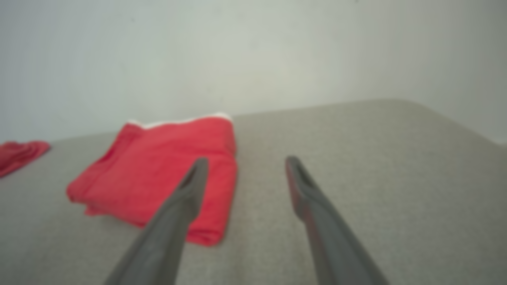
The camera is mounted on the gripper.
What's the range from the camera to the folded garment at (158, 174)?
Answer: roughly 21.0 centimetres
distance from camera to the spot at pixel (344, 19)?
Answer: roughly 47.6 centimetres
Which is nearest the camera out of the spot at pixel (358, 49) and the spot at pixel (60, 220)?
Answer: the spot at pixel (60, 220)
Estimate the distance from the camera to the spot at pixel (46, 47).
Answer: roughly 52.1 centimetres
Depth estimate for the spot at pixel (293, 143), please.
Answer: roughly 29.7 centimetres
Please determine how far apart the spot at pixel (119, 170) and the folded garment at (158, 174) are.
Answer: roughly 4.5 centimetres
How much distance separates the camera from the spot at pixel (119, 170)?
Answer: roughly 21.0 centimetres
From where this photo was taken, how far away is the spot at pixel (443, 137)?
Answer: roughly 27.2 centimetres
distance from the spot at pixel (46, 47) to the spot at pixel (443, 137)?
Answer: roughly 97.6 centimetres
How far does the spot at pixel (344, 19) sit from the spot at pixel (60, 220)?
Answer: roughly 68.7 centimetres
